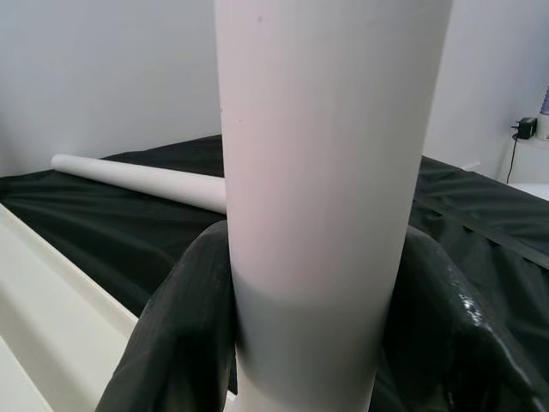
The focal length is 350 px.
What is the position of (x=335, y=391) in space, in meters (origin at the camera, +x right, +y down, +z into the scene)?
(0.013, 0.039, 0.070)

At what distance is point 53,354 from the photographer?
194 millimetres

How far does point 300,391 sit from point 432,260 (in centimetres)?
3.7

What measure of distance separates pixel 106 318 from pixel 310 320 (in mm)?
201

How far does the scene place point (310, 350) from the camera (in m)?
0.064

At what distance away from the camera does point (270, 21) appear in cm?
5.0

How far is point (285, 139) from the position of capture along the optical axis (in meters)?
0.053

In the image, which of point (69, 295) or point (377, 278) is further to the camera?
point (69, 295)

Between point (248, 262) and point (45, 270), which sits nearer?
point (248, 262)

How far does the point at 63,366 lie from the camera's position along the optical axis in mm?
185

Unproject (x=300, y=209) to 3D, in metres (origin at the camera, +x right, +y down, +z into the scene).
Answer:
(0.004, 0.001, 0.055)

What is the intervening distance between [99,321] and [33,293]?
6.8 centimetres

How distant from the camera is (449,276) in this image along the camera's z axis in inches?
2.43

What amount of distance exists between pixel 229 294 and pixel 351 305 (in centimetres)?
2.2

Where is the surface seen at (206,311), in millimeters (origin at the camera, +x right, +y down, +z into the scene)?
(-11, 18, 57)

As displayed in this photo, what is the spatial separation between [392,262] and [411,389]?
25mm

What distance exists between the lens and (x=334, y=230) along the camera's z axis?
5.5 cm

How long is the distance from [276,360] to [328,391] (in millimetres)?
13

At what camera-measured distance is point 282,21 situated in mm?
50

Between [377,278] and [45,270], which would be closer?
[377,278]

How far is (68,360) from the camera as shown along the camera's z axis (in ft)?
0.620
